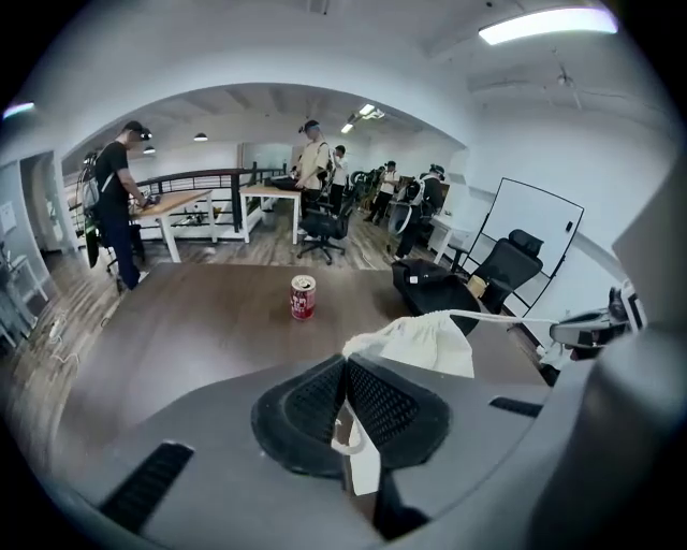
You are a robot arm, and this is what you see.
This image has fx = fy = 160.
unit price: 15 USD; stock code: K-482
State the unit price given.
15 USD
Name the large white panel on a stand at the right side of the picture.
A whiteboard
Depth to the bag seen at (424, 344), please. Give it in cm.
16.5 centimetres
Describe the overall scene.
A gripper faces a dark brown table holding a red can, a white cloth bag and a black item. Behind it is a bright room with wooden floors, where several people stand around near other tables. Office chairs and a whiteboard are also visible.
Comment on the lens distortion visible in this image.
The image has strong fisheye distortion, with curved lines and dark, cut-off corners.
